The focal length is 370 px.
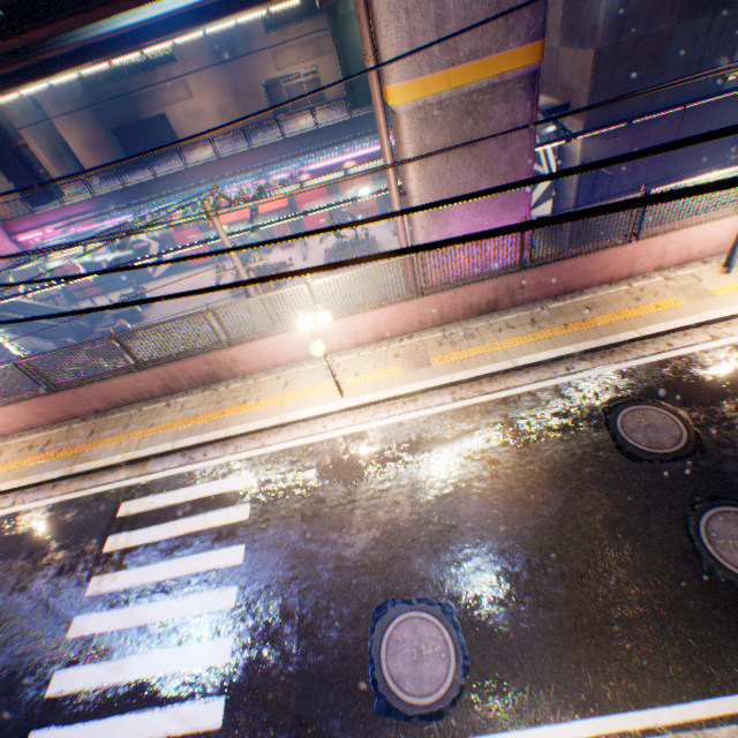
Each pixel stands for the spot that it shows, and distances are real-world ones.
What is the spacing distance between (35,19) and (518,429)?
49.6ft

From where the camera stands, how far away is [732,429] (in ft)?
21.0

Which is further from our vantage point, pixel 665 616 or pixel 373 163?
pixel 373 163

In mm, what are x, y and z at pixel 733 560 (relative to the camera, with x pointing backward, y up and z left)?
(-5156, -2683, -5100)

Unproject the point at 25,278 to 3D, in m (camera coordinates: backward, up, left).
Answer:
(-29.03, 7.12, 26.99)

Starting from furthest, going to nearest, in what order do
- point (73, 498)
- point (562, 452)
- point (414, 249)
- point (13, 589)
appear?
point (73, 498) → point (13, 589) → point (562, 452) → point (414, 249)

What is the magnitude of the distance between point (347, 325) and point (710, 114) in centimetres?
2121

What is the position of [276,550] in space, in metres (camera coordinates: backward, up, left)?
(-6.77, -3.33, 1.70)

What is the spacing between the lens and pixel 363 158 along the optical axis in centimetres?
2756

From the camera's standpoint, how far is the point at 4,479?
31.3 ft

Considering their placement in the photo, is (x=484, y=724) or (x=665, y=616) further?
(x=665, y=616)

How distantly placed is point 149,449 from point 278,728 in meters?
6.52

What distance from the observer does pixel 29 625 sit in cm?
685

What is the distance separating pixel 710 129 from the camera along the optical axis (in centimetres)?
1767

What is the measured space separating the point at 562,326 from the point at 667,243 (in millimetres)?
3221

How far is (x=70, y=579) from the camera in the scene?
24.0 ft

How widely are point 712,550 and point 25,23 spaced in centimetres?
1798

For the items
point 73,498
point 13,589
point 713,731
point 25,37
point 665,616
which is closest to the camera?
point 713,731

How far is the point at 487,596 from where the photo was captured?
553 cm

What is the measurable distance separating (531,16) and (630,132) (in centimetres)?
1457

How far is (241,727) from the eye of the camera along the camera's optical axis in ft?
16.8

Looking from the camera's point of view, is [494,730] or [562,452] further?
[562,452]

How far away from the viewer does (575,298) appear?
368 inches
